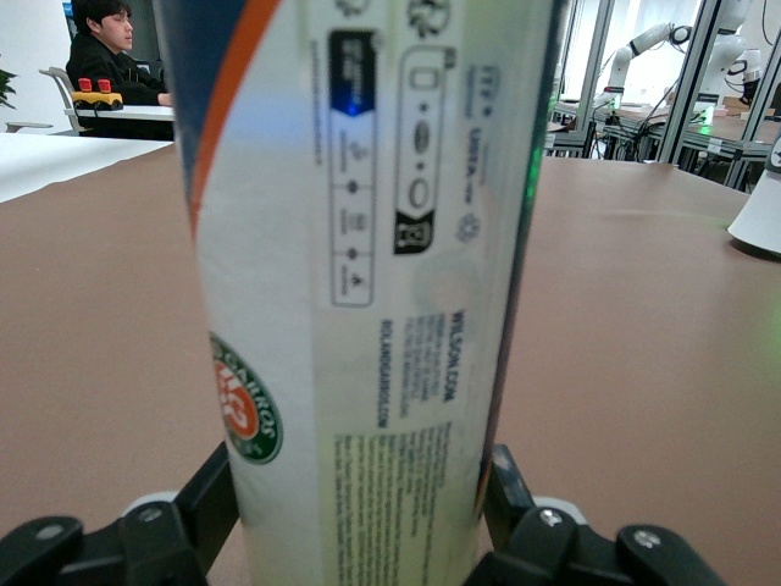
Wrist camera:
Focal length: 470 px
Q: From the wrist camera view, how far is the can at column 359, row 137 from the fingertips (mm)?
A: 129 mm.
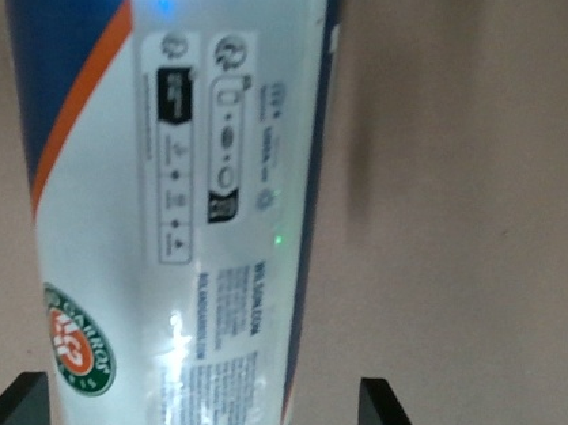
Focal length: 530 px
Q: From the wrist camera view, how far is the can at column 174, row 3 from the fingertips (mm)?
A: 123 mm.
